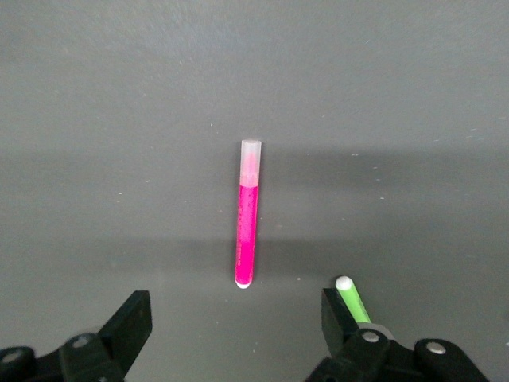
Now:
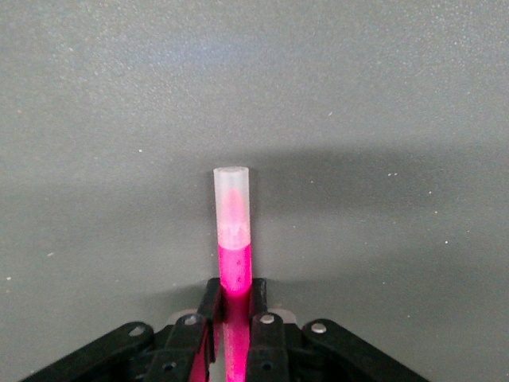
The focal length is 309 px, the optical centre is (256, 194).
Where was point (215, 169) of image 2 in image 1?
[243, 140]
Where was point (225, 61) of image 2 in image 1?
[259, 78]
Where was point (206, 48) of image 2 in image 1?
[249, 69]
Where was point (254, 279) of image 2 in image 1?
on the gripper
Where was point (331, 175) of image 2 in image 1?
[311, 150]
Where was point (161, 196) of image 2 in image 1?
[210, 152]
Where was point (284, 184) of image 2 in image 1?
[284, 152]
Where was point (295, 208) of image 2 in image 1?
[289, 167]
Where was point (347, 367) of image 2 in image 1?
on the gripper
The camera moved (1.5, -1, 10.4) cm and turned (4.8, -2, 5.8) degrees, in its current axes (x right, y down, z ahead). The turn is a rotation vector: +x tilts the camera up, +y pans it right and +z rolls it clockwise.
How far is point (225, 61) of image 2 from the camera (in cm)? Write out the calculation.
Match in image 1: (259, 78)
Lens distortion: small
With the camera's turn undone = (259, 78) rotated by (-4.8, 2, -5.8) degrees = (259, 106)
Shift in y = 106 − 61 = 45 px
Pixels from centre = 106 − 194 = -88 px
Depth = (focal length × move down − pixels from centre × move ahead) / shift = (309 × (-1) − (-88) × 10.4) / 45 = (-309 − (-915.2)) / 45 = 606.2 / 45 = 13.5 cm
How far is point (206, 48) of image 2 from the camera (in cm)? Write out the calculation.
Match in image 1: (249, 69)
Lens distortion: small
With the camera's turn undone = (249, 69) rotated by (-4.8, 2, -5.8) degrees = (249, 99)
Shift in y = 99 − 48 = 51 px
Pixels from centre = 99 − 194 = -95 px
Depth = (focal length × move down − pixels from centre × move ahead) / shift = (309 × (-1) − (-95) × 10.4) / 51 = (-309 − (-988)) / 51 = 679 / 51 = 13.3 cm
